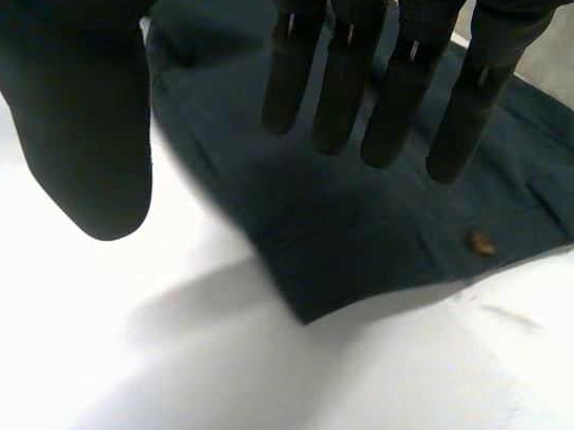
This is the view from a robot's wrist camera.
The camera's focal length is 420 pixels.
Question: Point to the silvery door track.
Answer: I don't see a silvery door track.

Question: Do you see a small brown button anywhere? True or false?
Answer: True.

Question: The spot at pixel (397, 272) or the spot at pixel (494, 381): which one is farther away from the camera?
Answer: Farther: the spot at pixel (397, 272)

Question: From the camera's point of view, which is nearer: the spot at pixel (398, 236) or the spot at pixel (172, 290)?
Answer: Looks like the spot at pixel (172, 290).

